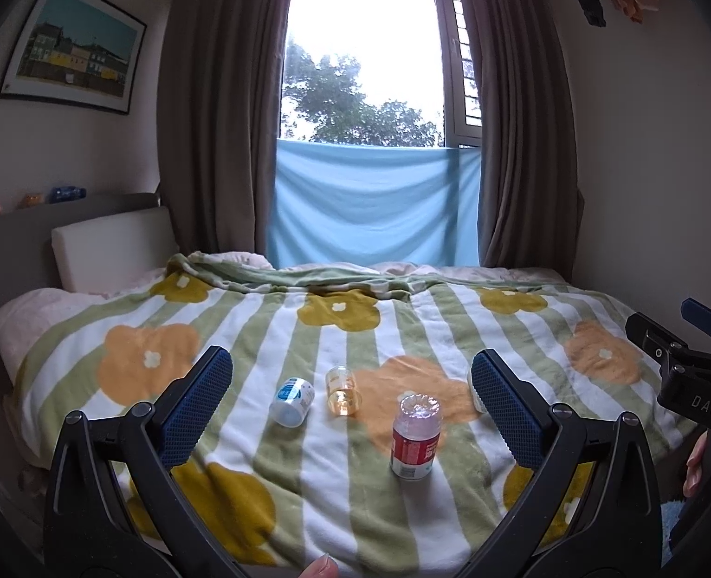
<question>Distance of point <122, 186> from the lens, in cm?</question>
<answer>85.2 centimetres.</answer>
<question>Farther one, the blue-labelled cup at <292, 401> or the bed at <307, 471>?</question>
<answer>The blue-labelled cup.</answer>
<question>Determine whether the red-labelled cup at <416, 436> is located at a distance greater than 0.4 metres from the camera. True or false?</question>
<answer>False.</answer>
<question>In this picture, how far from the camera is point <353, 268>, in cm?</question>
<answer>102.3 centimetres.</answer>
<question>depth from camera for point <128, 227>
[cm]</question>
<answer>82.1 centimetres.</answer>
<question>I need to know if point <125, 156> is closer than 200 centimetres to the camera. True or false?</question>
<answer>True.</answer>
